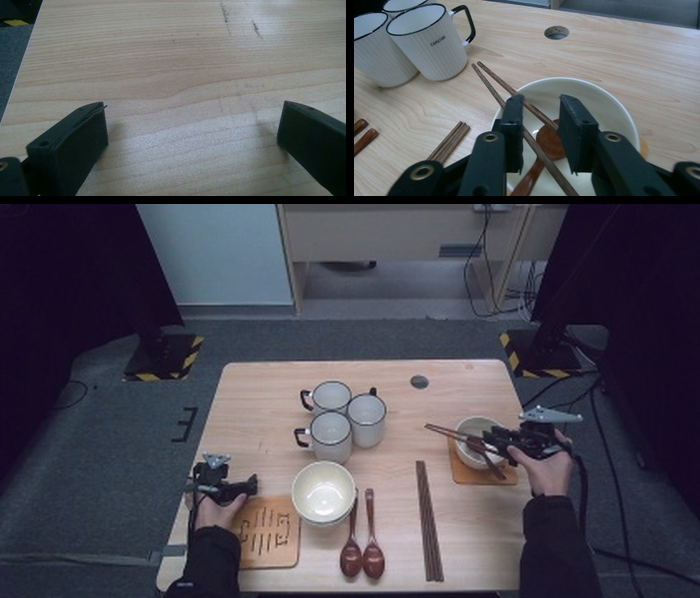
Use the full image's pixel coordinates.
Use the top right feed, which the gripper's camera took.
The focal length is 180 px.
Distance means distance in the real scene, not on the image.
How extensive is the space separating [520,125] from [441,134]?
0.673 feet

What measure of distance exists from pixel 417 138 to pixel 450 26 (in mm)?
170

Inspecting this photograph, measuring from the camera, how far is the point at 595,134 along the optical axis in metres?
0.075

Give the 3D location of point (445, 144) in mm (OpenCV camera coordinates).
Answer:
(-103, 60, 226)

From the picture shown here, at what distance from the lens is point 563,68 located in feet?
0.954

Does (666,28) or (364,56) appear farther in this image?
(666,28)

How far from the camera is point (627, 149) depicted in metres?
0.063

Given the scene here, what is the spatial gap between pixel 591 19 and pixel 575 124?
1.175ft

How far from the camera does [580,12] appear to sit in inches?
59.89

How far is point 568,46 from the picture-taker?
1.065 feet

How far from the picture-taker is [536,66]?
0.989 feet

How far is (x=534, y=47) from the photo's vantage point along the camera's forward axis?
0.334 metres

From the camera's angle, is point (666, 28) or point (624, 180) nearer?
point (624, 180)

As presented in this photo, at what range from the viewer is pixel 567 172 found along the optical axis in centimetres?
19.1

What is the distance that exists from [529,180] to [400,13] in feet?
1.050

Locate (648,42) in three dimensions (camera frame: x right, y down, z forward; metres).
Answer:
(0.212, -0.095, 0.303)
